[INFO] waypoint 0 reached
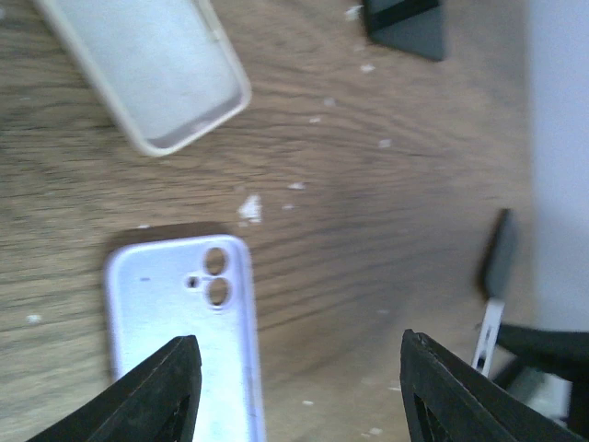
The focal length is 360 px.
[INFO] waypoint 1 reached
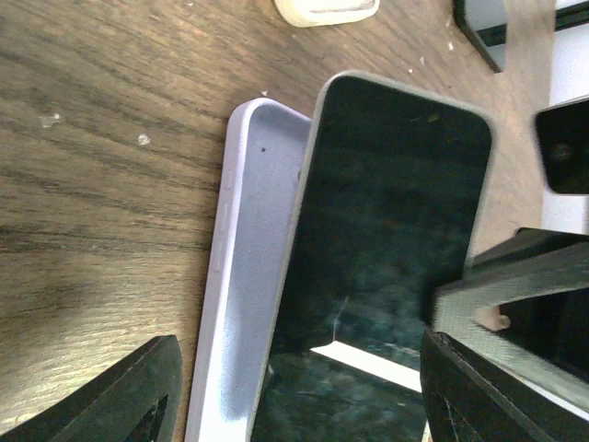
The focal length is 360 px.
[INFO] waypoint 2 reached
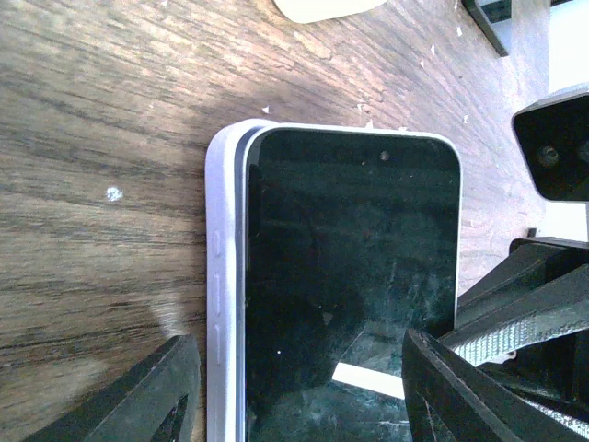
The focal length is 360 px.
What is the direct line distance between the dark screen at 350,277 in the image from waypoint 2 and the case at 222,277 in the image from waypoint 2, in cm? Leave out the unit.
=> 3.7
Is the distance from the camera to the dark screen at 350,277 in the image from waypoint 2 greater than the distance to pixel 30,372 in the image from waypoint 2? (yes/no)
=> yes
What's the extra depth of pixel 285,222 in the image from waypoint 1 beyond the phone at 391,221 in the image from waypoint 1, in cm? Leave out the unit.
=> 4.2
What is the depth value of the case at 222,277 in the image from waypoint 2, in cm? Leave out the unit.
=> 9.7
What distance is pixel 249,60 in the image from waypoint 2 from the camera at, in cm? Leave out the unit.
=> 11.9
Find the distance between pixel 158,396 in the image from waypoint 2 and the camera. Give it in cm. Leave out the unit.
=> 7.0
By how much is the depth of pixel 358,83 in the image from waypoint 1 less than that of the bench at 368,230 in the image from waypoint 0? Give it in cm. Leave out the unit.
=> 19.4
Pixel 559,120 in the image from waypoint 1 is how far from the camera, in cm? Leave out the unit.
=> 15.9
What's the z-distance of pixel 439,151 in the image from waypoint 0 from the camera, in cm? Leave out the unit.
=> 39.8
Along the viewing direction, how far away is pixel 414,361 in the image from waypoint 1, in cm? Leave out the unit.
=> 13.4
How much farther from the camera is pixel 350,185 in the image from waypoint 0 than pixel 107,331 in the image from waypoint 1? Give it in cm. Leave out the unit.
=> 18.2
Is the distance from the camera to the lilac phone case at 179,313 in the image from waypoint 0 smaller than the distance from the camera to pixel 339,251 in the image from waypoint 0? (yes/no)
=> yes
